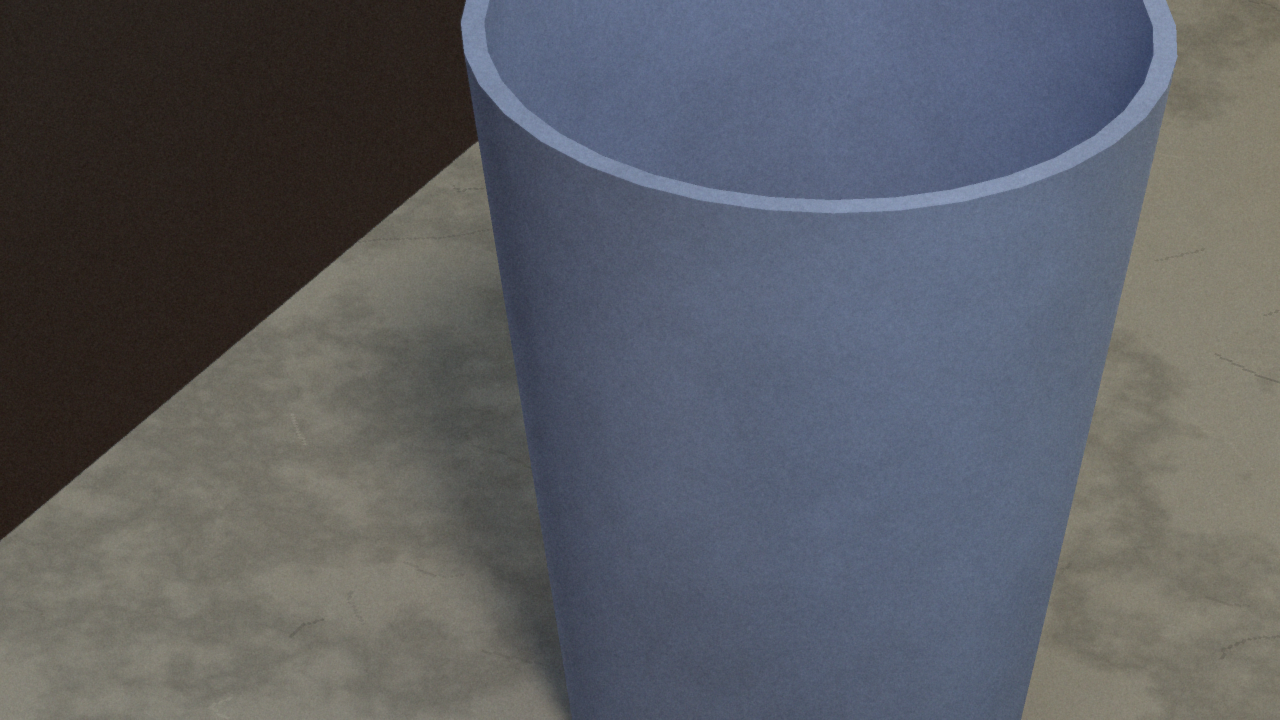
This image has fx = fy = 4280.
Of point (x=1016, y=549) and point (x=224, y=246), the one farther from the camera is point (x=224, y=246).
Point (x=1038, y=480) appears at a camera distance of 0.556 metres.
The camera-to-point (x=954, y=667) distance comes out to 0.569 metres.
